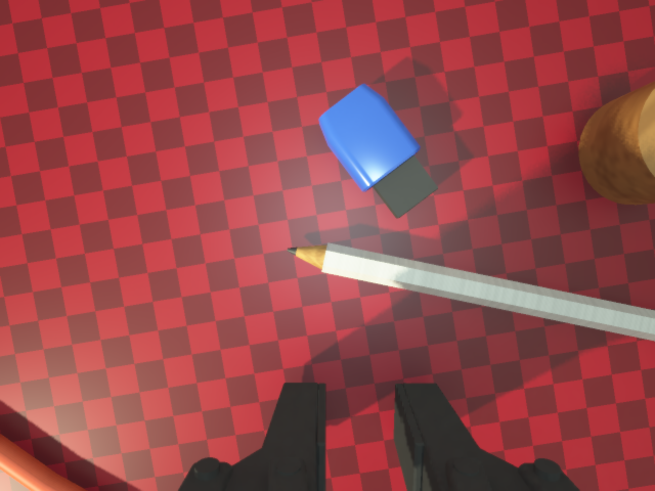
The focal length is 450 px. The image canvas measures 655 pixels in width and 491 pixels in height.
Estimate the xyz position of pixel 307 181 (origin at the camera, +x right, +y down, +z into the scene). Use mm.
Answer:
(-6, -18, 126)

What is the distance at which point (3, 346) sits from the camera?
128 mm

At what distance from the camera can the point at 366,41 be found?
12.5 cm

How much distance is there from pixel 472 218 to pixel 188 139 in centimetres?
8.3

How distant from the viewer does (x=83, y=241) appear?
127 mm

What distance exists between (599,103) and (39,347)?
6.78 inches

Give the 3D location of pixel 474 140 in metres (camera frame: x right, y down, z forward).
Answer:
(0.041, -0.029, 0.125)

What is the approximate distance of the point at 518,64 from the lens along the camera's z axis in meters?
0.124

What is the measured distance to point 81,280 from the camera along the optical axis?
0.127 m

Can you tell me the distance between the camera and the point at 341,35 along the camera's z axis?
125mm

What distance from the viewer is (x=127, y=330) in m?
0.128

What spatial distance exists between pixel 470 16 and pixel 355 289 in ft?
0.270

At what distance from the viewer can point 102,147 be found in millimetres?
126

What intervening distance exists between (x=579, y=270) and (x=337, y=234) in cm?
6.9
